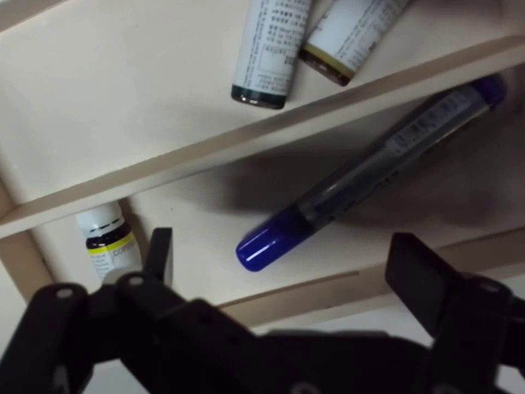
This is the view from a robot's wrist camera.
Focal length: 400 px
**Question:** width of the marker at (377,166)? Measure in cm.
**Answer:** ~1.6 centimetres.

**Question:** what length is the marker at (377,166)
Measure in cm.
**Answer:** ~12.9 centimetres.

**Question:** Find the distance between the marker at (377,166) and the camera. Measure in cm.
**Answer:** ~16.7 centimetres.

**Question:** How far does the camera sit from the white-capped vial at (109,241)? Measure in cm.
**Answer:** ~19.5 centimetres.

